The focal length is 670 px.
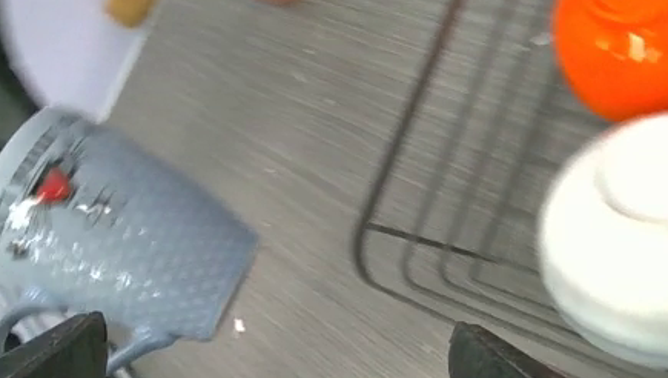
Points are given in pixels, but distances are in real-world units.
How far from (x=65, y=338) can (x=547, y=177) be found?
33.4 centimetres

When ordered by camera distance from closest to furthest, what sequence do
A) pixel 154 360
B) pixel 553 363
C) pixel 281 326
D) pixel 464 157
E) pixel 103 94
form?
pixel 553 363
pixel 464 157
pixel 281 326
pixel 154 360
pixel 103 94

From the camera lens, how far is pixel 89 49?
2.500 ft

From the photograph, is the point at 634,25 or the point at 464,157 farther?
the point at 464,157

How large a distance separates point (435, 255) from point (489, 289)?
4.4 centimetres

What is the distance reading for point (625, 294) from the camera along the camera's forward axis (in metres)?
0.27

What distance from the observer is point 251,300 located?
51.3cm

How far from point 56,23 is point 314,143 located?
38.2 cm

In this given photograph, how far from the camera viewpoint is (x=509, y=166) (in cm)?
41.8

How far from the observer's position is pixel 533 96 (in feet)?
1.39

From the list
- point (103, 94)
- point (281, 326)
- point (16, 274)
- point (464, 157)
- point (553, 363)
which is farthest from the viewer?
point (103, 94)

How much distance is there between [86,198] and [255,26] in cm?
42.2

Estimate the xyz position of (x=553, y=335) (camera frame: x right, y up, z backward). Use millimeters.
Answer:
(121, -82, -371)

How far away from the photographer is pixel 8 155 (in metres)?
0.21

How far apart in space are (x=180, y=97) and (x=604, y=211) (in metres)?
0.46

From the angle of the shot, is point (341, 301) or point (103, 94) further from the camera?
point (103, 94)

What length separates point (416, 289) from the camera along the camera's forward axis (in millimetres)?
429

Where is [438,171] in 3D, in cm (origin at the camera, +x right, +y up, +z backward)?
(6.8, 1.0, -44.7)

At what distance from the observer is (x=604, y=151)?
29.2 centimetres

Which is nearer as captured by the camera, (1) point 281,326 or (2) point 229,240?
(2) point 229,240

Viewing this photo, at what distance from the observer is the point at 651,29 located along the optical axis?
0.32 metres

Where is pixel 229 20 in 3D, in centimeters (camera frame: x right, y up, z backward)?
(-9.9, 15.5, -63.2)

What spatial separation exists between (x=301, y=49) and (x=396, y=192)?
0.17 m
